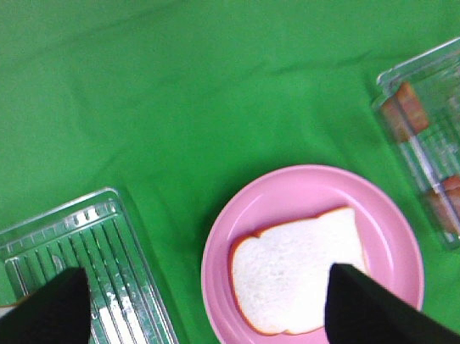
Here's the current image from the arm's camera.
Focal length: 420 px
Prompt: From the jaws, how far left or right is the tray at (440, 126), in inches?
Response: Probably 10.3 in to the right.

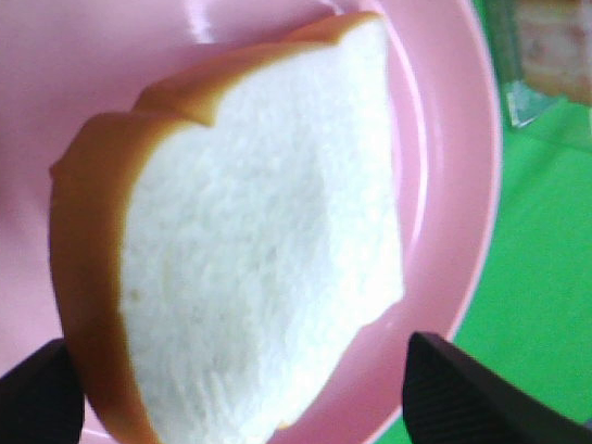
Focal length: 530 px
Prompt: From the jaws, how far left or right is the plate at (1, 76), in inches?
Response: Probably 2.4 in to the left.

